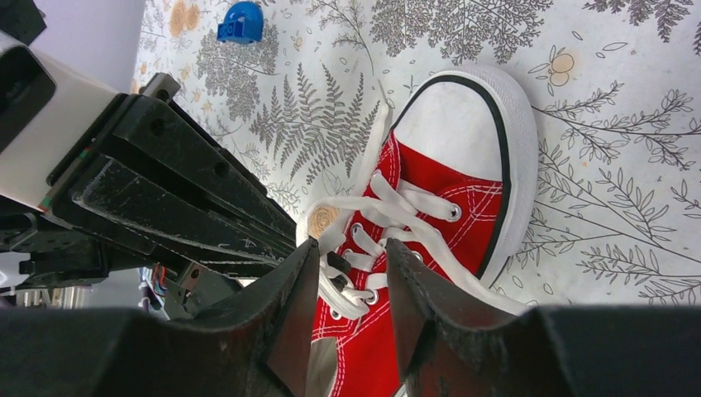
Fingertips: closer than 4 cm to the shoe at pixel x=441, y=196? (Y/N) N
